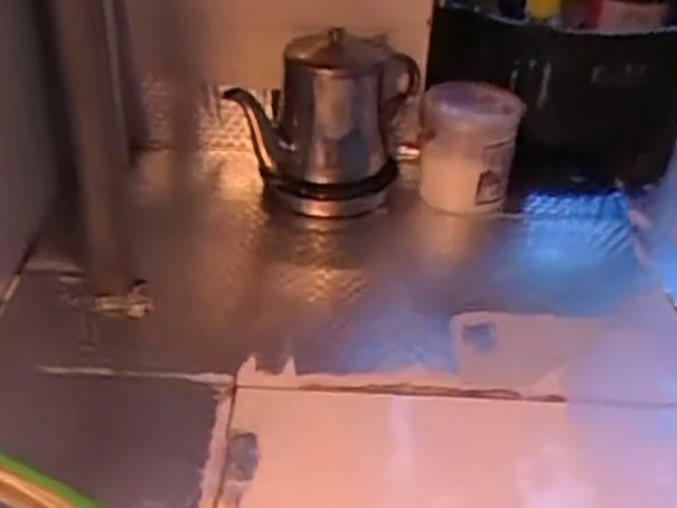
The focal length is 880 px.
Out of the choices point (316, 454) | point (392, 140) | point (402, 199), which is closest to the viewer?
point (316, 454)

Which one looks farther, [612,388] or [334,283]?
[334,283]

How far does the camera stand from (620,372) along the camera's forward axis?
2.038 feet

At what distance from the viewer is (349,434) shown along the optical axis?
0.56m

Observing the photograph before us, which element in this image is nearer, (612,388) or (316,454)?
(316,454)

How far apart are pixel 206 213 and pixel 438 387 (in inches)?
10.75

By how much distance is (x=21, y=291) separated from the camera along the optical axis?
0.65 meters

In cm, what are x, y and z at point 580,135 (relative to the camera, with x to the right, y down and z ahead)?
(25.4, -12.4, 93.5)

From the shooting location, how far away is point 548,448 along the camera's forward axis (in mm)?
560

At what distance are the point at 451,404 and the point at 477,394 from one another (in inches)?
0.89

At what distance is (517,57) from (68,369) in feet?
1.65

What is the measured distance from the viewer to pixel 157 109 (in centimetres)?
85.1

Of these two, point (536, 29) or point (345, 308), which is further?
point (536, 29)

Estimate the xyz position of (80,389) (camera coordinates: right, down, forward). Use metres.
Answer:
(-0.175, 0.092, 0.586)

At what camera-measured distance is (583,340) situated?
645mm

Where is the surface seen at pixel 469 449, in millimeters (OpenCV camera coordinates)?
(82, 123, 556)

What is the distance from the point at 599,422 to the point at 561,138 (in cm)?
41.9

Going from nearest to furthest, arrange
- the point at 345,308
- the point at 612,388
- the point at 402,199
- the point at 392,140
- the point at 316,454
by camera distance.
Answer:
the point at 316,454 < the point at 612,388 < the point at 345,308 < the point at 402,199 < the point at 392,140

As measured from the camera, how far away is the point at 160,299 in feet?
2.15

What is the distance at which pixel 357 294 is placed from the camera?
27.16 inches

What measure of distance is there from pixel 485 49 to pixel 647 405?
36.8 cm

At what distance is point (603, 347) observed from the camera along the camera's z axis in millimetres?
641

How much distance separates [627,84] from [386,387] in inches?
18.03
